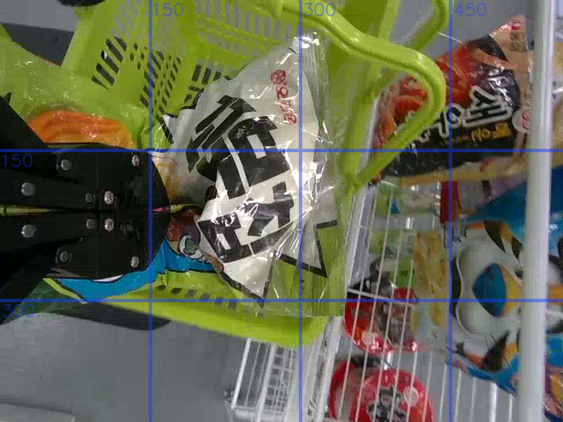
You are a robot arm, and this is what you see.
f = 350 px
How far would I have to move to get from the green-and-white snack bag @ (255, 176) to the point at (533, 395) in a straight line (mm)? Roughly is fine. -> The Euclidean distance from the green-and-white snack bag @ (255, 176) to the point at (533, 395) measures 190 mm.
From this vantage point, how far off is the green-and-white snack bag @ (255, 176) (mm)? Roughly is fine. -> The estimated depth of the green-and-white snack bag @ (255, 176) from the camera is 161 mm.
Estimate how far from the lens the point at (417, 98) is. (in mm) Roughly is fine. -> In camera coordinates, the point at (417, 98) has a depth of 453 mm.
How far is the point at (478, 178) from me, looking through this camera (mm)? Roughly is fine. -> Judging by eye, the point at (478, 178) is 442 mm from the camera.
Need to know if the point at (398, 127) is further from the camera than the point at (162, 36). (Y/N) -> Y.
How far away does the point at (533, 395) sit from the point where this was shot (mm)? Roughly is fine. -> The distance from the camera to the point at (533, 395) is 186 mm.
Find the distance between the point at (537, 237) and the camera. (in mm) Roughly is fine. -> The distance between the lens and the point at (537, 237) is 206 mm.
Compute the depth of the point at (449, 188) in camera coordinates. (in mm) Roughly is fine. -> The photo places the point at (449, 188) at a depth of 527 mm.
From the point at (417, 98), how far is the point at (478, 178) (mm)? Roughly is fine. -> The actual distance between the point at (417, 98) and the point at (478, 178) is close to 131 mm.
